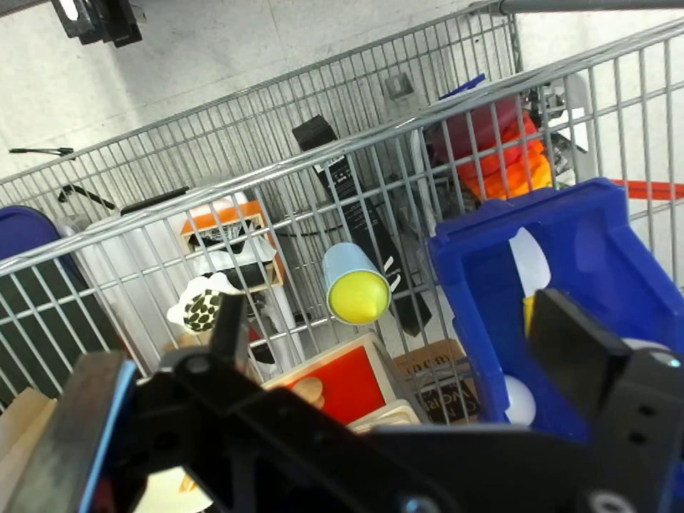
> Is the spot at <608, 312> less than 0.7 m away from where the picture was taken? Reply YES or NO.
YES
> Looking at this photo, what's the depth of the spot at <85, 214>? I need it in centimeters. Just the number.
108.3
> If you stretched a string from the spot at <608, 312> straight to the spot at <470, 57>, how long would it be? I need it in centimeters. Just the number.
75.0
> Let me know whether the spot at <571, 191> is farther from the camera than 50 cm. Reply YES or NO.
NO
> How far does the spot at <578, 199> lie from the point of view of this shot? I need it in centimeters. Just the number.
38.5
